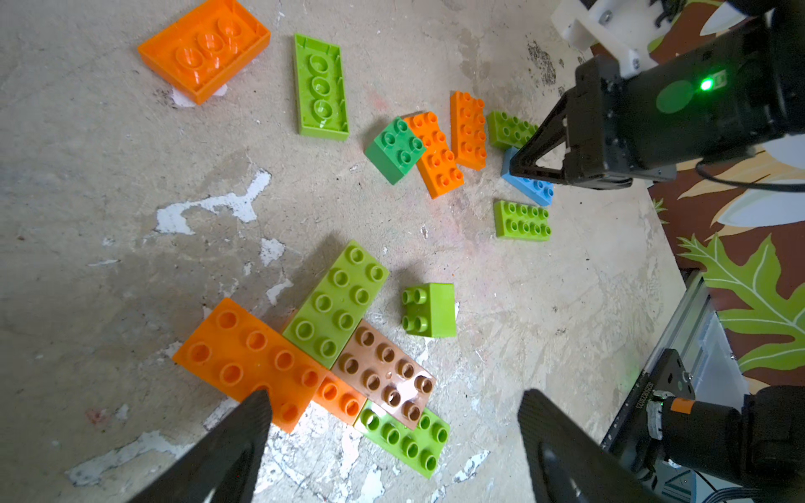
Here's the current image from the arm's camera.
Switching this landscape shot to portrait by rotating it 90 degrees to the right, is the lime brick at 417,446 above or below the orange brick at 236,353? Answer: Below
From the camera's angle, does the lime brick at 417,446 head right if it's pushed away from the orange brick at 236,353? Answer: Yes
If the photo is cropped starting at the upper edge, would the lime brick at 417,446 be removed before the orange brick at 236,353? Answer: No
